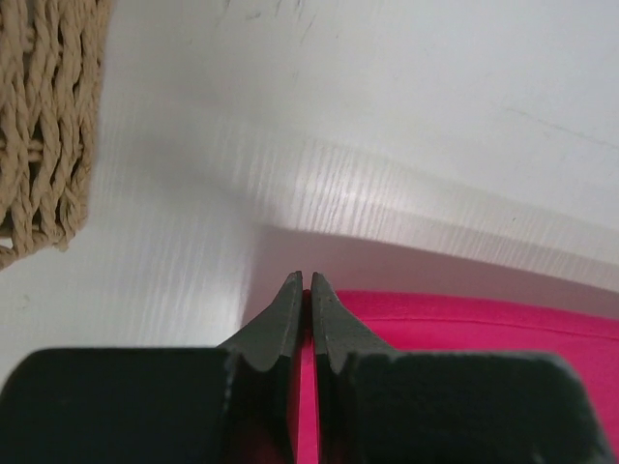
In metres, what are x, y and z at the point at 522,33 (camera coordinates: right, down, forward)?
(0.110, -0.107, 0.193)

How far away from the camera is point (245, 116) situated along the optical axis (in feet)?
0.611

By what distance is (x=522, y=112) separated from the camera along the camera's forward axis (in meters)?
0.207

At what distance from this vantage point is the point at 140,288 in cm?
20.3

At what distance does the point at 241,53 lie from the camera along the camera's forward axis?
17.7 centimetres

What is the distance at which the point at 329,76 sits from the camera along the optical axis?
0.612 feet

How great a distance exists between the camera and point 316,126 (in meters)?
0.193

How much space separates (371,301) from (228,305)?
0.081m

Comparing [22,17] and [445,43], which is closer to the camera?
[22,17]

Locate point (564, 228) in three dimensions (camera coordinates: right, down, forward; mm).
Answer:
(158, -8, 233)

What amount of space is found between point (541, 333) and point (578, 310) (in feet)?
0.188

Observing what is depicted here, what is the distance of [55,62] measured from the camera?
131mm

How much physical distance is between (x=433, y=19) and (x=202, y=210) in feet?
0.491

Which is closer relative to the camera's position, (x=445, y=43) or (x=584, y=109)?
(x=445, y=43)

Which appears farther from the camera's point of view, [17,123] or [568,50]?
[568,50]

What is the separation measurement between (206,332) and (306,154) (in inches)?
4.45

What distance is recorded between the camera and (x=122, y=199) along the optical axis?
18.8 centimetres
